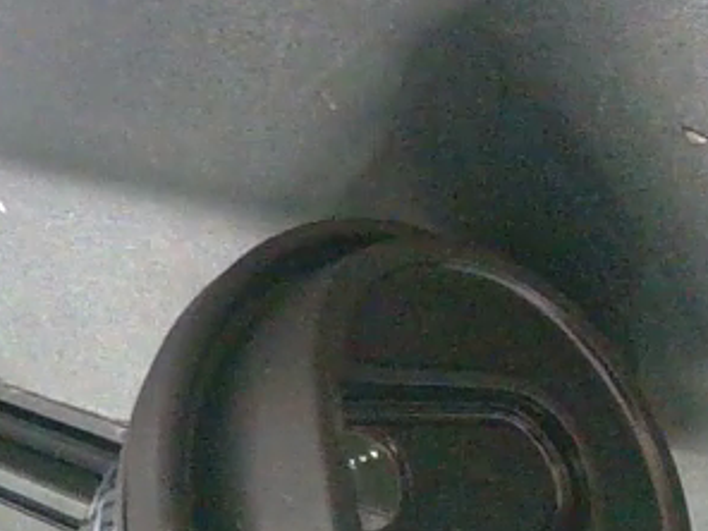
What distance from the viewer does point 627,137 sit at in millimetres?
142

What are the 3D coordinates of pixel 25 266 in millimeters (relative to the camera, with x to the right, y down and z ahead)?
(-85, 0, 238)

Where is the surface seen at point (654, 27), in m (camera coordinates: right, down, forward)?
(0.042, -0.033, 0.131)

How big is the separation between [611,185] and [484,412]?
0.042 metres

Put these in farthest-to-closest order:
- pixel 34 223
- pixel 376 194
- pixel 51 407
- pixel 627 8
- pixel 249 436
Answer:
1. pixel 51 407
2. pixel 34 223
3. pixel 376 194
4. pixel 627 8
5. pixel 249 436

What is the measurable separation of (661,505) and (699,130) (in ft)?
0.176

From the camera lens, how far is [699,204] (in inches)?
5.61

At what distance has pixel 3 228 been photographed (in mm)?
233

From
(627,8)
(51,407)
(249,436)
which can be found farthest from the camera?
(51,407)

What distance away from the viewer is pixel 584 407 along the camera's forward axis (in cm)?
13.8

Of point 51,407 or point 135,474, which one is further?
point 51,407

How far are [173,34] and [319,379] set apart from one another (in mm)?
90

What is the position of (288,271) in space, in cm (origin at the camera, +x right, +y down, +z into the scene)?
(-0.9, 0.1, 13.2)

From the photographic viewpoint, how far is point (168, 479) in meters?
0.111

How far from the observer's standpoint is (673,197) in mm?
144

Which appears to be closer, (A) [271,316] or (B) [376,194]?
(A) [271,316]

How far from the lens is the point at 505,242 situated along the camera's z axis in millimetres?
163

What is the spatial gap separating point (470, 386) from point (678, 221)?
4.4 centimetres

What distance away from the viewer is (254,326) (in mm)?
123

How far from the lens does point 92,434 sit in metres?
0.275

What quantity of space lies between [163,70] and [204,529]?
0.325ft
